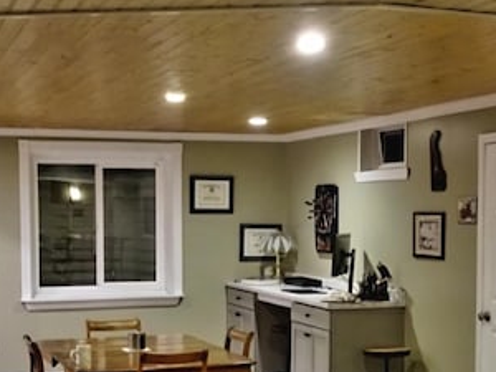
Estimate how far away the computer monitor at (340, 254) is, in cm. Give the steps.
Edge pixels: (344, 233), (338, 276)
Actual size ≈ 36.3 cm
Size in the image = √((344 - 338)² + (276 - 233)²) = 43 px
Focal length ≈ 950 px
Depth = focal length × actual size / size in the image = 950 × 36.3 / 43 = 802.0 cm
